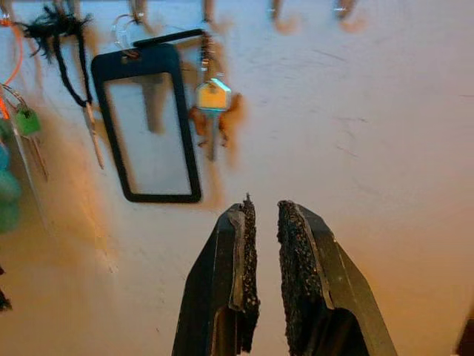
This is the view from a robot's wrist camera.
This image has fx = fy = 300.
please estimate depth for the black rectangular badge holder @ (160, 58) Depth: 18.5 cm.
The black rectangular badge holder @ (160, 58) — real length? It's 10.1 cm long.
